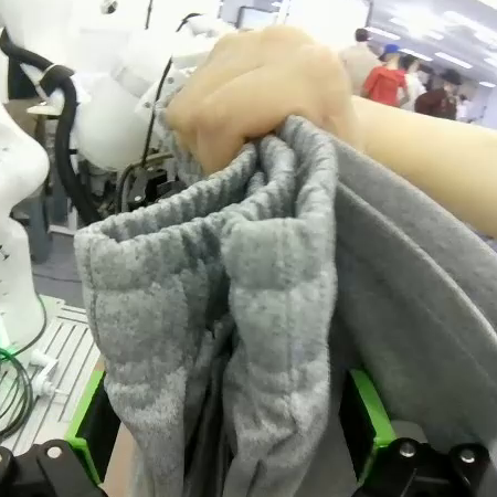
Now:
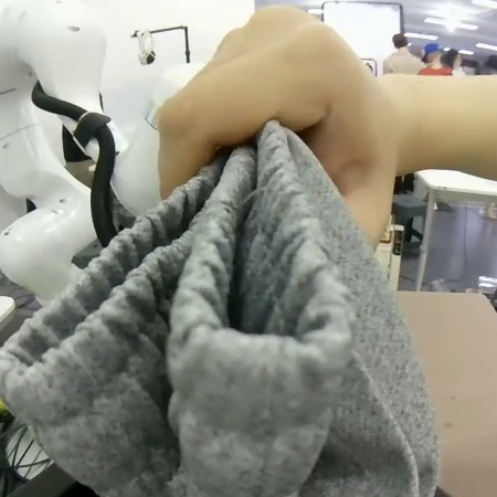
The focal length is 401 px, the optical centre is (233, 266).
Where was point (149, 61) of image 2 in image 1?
[110, 11]
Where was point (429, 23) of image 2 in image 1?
[393, 23]
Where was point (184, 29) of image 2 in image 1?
out of view
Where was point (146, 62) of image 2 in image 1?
[106, 11]
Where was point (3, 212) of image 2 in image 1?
out of view
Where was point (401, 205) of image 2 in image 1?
hidden
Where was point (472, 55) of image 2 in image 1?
[429, 62]
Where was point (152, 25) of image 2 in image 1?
out of view
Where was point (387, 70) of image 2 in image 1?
[341, 60]
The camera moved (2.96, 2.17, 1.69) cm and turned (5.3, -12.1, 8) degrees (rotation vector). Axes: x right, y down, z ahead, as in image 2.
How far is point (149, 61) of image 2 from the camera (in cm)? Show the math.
In image 1: (110, 11)
Lens distortion: too large to triangulate
Estimated depth ≈ 222.3 cm
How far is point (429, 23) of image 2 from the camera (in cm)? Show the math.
In image 1: (393, 23)
Lens distortion: too large to triangulate
Estimated depth ≈ 374.0 cm
